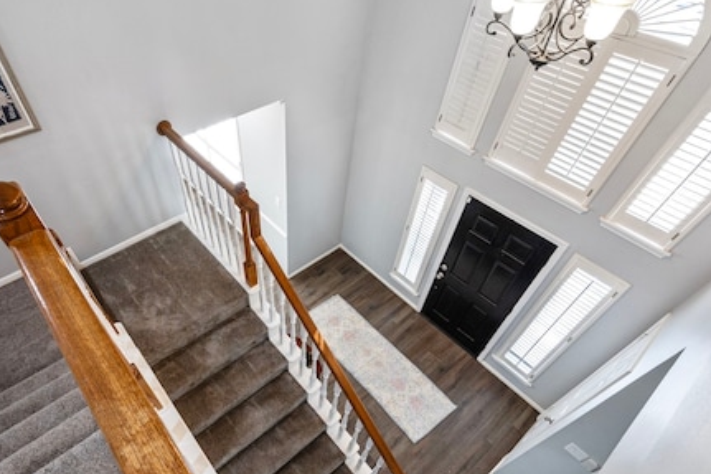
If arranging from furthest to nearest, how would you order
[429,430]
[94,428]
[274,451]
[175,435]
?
[429,430], [274,451], [175,435], [94,428]

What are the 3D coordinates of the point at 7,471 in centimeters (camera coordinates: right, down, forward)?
(-143, 96, 142)

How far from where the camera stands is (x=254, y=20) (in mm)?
3137

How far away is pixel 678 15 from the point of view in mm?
2812

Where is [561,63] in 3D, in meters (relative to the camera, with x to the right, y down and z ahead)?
(1.38, -1.17, 3.29)

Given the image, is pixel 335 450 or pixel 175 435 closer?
pixel 175 435

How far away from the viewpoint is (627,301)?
3571 mm

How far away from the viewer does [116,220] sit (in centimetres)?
296

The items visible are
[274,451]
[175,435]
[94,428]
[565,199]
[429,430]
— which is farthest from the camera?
[429,430]

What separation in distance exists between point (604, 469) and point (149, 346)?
8.91ft

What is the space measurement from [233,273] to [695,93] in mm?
3028

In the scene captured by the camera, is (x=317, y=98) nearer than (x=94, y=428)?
No

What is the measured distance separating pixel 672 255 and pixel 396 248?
2.61m

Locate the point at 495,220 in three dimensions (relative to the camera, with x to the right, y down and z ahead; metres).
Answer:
(1.25, -0.12, 4.16)

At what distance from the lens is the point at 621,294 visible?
3570 mm

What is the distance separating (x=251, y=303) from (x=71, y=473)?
59.8 inches

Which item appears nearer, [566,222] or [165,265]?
[165,265]

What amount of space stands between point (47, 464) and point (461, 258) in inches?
158

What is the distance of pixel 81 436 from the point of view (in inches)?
62.8

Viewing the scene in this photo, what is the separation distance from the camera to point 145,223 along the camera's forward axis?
3.14 meters

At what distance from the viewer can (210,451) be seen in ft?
7.75

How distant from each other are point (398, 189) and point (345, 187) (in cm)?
88

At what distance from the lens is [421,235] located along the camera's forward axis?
15.9 ft
